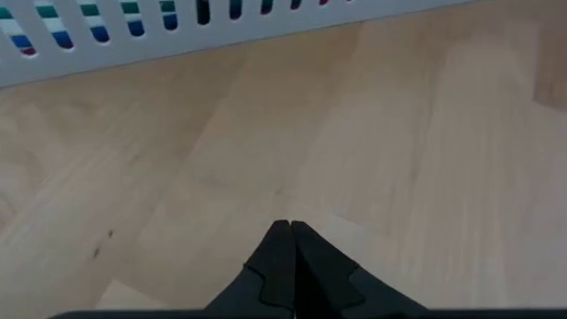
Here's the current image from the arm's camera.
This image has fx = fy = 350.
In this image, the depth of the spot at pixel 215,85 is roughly 15.8 cm.
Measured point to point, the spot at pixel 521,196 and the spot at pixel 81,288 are 17.0 cm apart.
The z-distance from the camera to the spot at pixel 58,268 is 11.3 cm.
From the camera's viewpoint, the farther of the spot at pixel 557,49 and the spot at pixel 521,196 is the spot at pixel 557,49.
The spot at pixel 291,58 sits 17.1 cm from the camera.
